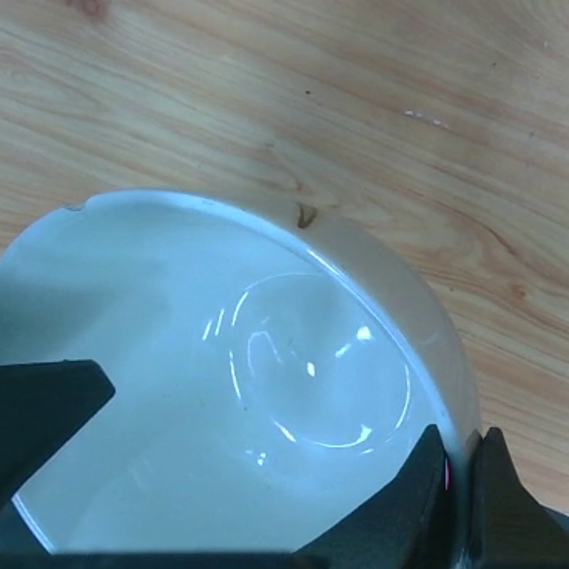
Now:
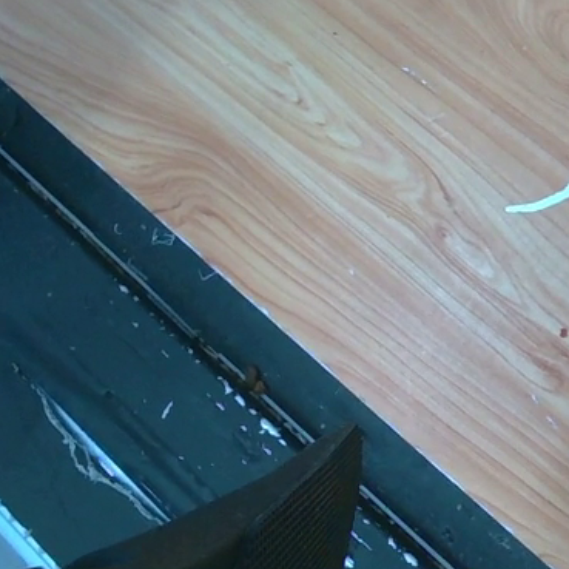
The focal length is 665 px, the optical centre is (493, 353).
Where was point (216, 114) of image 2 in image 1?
hidden
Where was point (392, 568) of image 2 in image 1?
out of view
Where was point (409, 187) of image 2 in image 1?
[464, 250]
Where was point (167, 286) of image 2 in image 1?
hidden
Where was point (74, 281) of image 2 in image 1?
hidden
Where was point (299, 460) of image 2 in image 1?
on the gripper
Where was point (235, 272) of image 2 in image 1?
hidden
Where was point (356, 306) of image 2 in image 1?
hidden
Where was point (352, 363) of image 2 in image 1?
hidden
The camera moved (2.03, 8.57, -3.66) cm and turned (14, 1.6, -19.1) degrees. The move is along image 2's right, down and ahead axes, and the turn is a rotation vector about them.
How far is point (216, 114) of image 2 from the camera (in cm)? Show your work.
Same point in image 1: hidden, so can't triangulate
Depth ≈ 29.2 cm
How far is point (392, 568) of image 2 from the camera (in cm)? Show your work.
Same point in image 1: out of view, so can't triangulate
Depth ≈ 26.7 cm
